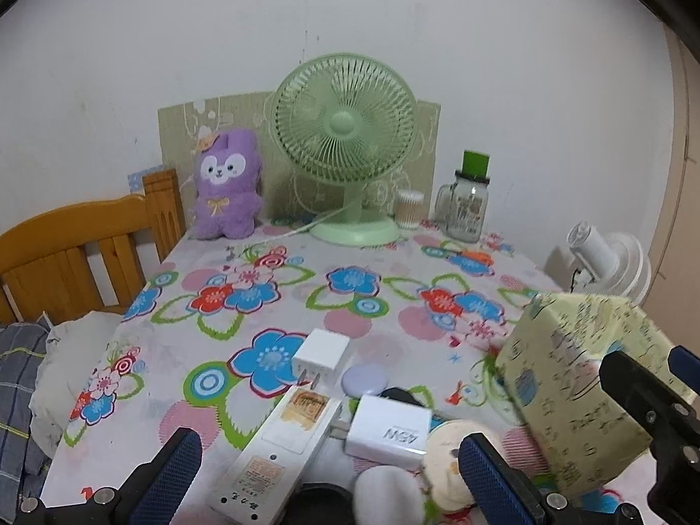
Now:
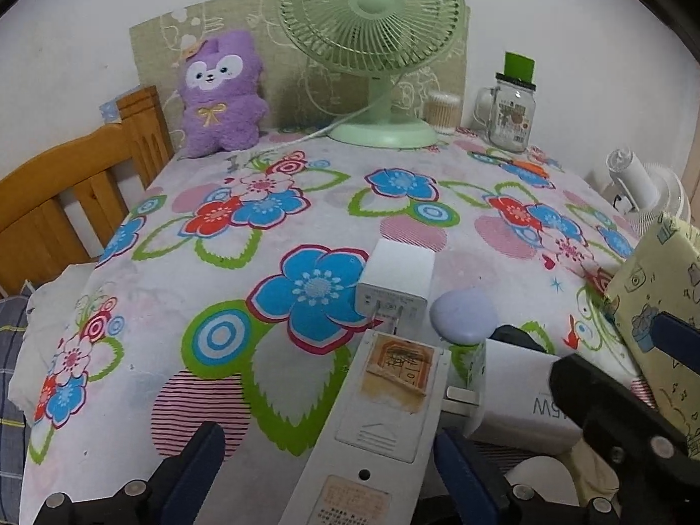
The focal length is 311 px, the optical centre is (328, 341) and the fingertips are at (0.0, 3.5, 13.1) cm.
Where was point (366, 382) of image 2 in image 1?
[285, 412]
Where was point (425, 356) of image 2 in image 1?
[322, 401]
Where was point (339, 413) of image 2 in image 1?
[266, 427]
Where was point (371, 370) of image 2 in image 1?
[289, 406]
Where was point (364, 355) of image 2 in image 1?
[287, 398]
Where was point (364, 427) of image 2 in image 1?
[278, 434]
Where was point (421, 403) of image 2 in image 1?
[313, 425]
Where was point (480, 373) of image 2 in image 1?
[355, 413]
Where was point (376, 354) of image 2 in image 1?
[294, 398]
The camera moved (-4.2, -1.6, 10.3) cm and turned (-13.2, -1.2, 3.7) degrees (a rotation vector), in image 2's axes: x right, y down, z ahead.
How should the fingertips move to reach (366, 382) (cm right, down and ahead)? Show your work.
Same point in image 1: (285, 412)
Lens distortion: small
With the camera's turn undone = (285, 412) rotated by (13.2, 1.2, -3.7) degrees = (295, 341)
Parallax in x = 295 − 366 = -71 px
Pixels from centre = 295 − 328 = -33 px
Depth = (focal length × move right − pixels from centre × move ahead) ÷ parallax = (311 × (-4.2) − (-33) × 10.3) ÷ (-71) = (-1306.2 − (-339.9)) ÷ (-71) = -966.3 ÷ (-71) = 13.6 cm
Right of the camera = (x − centre x) × depth ÷ focal length = (366 − 328) × 13.6 ÷ 311 = 1.7 cm
Down from the camera = (y − centre y) × depth ÷ focal length = (382 − 341) × 13.6 ÷ 311 = 1.8 cm
Offset = (right, down, depth) − fingertips = (1.7, 1.8, 13.6) − (0.0, 3.5, 13.1) = (1.7, -1.7, 0.5) cm
Between the fingers? maybe
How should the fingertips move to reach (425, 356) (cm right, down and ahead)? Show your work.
Same point in image 1: (322, 401)
Lens distortion: small
With the camera's turn undone = (322, 401) rotated by (13.2, 1.2, -3.7) degrees = (330, 329)
Parallax in x = 330 − 425 = -95 px
Pixels from centre = 330 − 328 = 2 px
Depth = (focal length × move right − pixels from centre × move ahead) ÷ parallax = (311 × (-4.2) − 2 × 10.3) ÷ (-95) = (-1306.2 − 20.6) ÷ (-95) = -1326.8 ÷ (-95) = 14.0 cm
Right of the camera = (x − centre x) × depth ÷ focal length = (425 − 328) × 14.0 ÷ 311 = 4.4 cm
Down from the camera = (y − centre y) × depth ÷ focal length = (356 − 341) × 14.0 ÷ 311 = 0.7 cm
Offset = (right, down, depth) − fingertips = (4.4, 0.7, 14.0) − (0.0, 3.5, 13.1) = (4.4, -2.8, 0.9) cm
Between the fingers? no
